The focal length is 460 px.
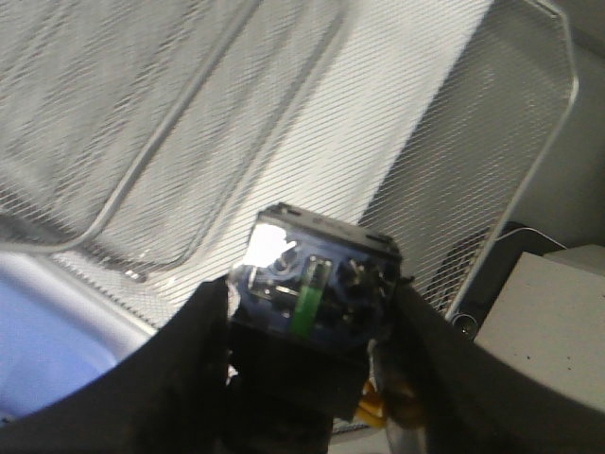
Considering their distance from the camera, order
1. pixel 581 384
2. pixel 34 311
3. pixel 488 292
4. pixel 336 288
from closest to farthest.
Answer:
pixel 336 288
pixel 34 311
pixel 581 384
pixel 488 292

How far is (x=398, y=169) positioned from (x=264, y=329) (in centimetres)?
29.4

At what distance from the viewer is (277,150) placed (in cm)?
38.6

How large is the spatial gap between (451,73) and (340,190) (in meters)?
0.135

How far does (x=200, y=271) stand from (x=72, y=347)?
113mm

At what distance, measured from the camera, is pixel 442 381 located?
0.240ft

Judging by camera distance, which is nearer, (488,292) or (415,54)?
(415,54)

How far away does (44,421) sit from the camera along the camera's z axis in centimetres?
6.2

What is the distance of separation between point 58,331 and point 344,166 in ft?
0.857

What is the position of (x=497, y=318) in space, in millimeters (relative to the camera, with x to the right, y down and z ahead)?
(376, 217, 903)

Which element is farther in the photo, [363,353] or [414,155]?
[414,155]

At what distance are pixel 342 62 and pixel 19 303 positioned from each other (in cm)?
31.3

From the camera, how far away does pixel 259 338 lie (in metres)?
0.105

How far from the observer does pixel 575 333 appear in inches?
27.98

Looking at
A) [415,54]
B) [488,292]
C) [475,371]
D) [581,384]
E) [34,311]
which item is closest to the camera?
[475,371]

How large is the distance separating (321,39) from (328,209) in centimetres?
14.5

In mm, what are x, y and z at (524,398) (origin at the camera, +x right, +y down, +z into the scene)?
(32, 28, 67)

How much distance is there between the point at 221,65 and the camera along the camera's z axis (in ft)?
1.274

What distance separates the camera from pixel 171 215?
0.383m

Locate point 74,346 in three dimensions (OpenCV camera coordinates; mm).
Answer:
(-179, 110, 365)

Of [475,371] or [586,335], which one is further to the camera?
[586,335]

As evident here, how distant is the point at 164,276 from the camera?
0.376 m

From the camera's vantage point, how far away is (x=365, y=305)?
0.337 ft
